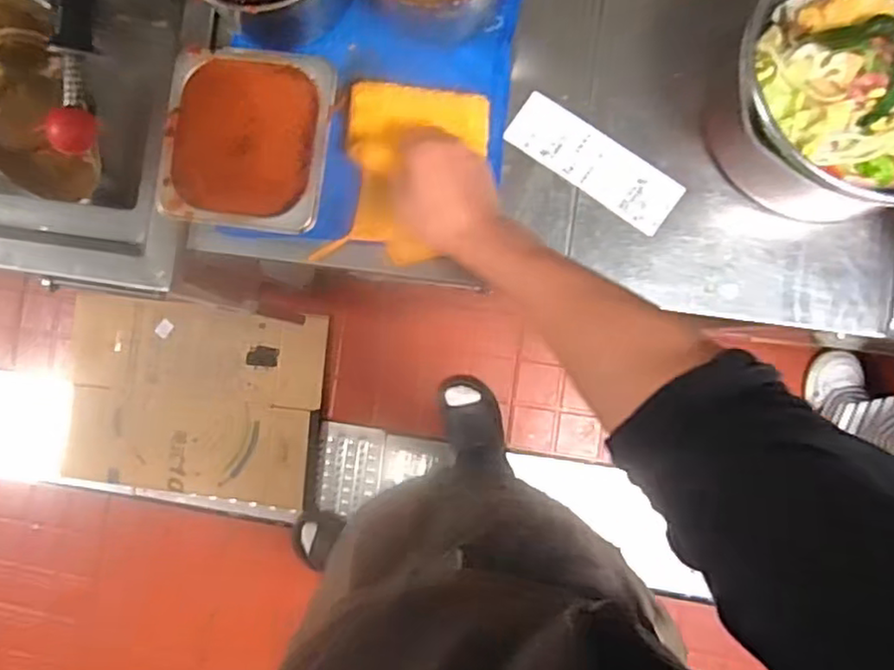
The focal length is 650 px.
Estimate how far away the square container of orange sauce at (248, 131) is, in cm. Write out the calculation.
Edges: (260, 52), (233, 227)
Actual size ≈ 17.9 cm
Apparent size = sqrt((260 - 233)^2 + (227 - 52)^2) = 177 px
Distance = focal length * actual size / apparent size = 650 * 17.9 / 177 = 65.7 cm
